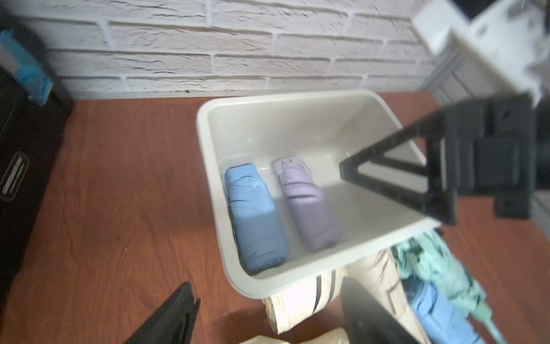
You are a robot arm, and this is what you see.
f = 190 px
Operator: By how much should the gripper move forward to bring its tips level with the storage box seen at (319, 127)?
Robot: 29.3 cm
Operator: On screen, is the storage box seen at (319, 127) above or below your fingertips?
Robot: above
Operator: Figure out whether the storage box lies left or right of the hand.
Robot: right
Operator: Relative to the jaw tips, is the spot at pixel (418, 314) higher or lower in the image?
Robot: lower
